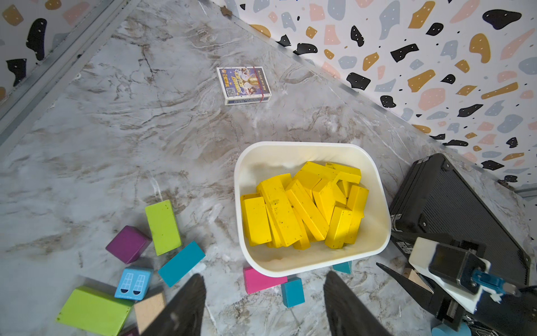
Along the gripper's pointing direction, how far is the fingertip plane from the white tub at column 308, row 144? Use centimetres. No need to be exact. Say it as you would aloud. twenty-one centimetres
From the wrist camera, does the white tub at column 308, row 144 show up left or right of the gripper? right
